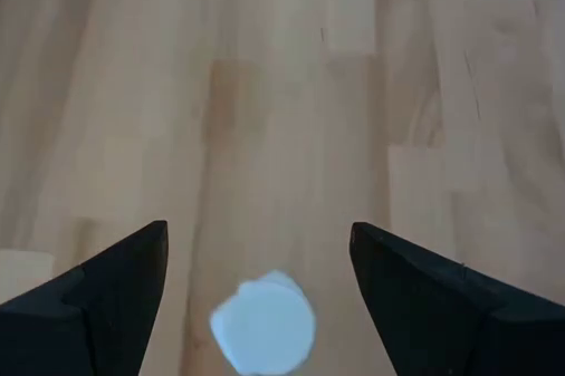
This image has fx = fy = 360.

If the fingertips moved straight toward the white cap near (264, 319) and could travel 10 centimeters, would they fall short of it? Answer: no
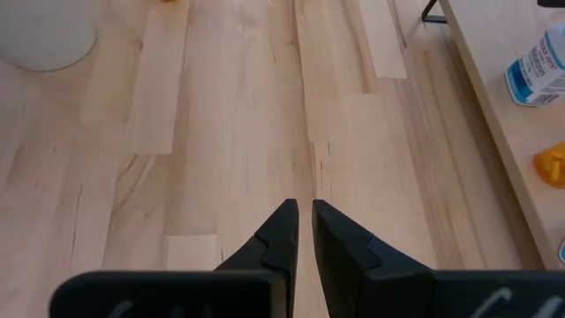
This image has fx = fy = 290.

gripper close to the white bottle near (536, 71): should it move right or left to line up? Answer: right
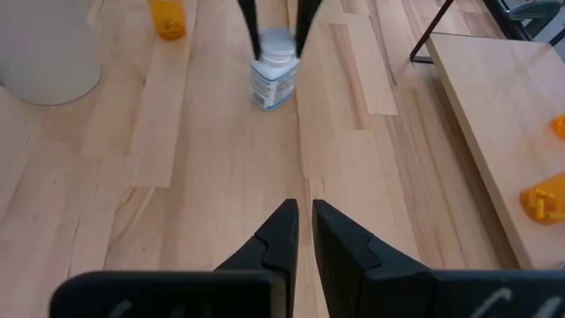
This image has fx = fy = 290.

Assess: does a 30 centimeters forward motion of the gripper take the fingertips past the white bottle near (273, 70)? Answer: yes
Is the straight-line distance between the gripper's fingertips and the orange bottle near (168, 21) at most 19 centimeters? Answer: no
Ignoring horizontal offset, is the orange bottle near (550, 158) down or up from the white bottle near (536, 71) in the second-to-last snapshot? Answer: down
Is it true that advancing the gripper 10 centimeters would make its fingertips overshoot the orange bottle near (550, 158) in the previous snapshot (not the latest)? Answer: no
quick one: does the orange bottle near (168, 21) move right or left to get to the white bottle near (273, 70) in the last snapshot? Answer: right
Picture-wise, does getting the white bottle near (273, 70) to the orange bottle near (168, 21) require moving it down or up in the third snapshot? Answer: up
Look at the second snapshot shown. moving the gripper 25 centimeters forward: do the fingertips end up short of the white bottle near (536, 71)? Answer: no
